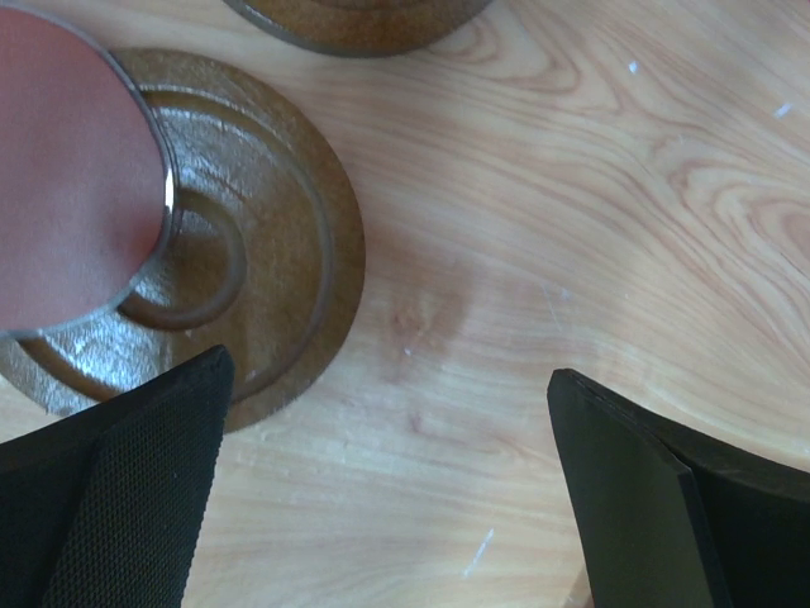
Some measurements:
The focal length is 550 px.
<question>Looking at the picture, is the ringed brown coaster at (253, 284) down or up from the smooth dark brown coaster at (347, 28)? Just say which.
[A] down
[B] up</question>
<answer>[A] down</answer>
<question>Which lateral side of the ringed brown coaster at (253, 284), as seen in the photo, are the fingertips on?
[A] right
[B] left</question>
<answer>[A] right</answer>
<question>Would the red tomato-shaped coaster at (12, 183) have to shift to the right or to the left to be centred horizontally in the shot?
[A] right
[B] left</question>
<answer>[A] right</answer>
